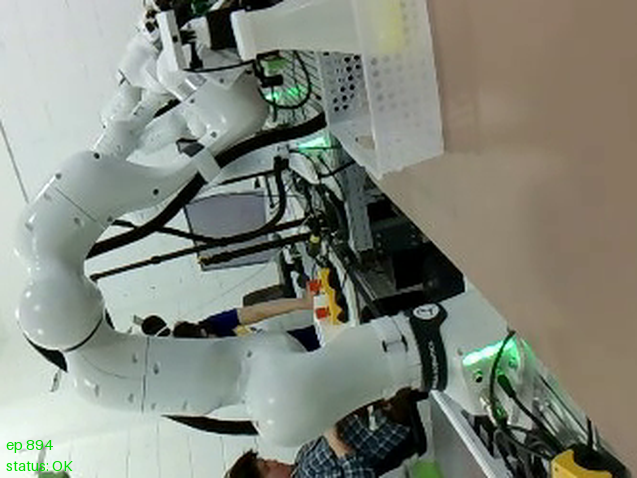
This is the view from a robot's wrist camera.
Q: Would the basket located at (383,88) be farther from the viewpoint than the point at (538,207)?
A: yes
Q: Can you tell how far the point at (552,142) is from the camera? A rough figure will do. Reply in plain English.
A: Close to 49 centimeters.
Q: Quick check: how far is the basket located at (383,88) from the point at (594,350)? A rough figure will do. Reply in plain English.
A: Around 32 centimeters.
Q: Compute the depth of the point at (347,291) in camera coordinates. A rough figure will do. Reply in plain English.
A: The point at (347,291) sits about 215 centimeters away.
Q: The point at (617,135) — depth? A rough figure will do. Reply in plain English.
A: That's 40 centimeters.
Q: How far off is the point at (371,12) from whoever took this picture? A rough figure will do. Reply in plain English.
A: Close to 63 centimeters.
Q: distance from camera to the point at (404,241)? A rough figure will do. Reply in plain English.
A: Its depth is about 216 centimeters.
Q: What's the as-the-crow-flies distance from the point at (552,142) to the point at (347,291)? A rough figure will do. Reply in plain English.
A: roughly 168 centimeters
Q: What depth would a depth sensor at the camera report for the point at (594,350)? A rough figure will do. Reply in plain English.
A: It's 49 centimeters away.
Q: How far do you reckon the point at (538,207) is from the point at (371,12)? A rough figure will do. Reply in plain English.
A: Close to 24 centimeters.
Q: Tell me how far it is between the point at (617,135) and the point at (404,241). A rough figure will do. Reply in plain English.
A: Roughly 176 centimeters.
